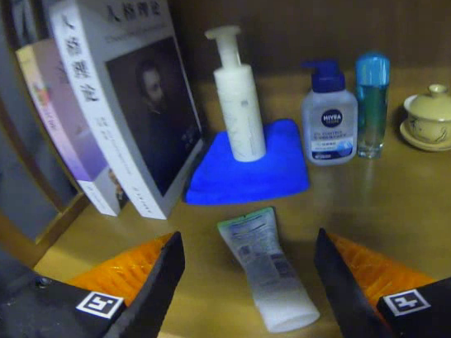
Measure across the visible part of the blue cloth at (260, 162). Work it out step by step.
Real span ≈ 13.2 cm
Edges: (193, 175), (302, 154)
Span in the image = √((302 - 193)² + (175 - 154)²) = 111 px
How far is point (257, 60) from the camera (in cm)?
37.4
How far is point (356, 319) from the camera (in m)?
0.069
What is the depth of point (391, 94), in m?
0.364
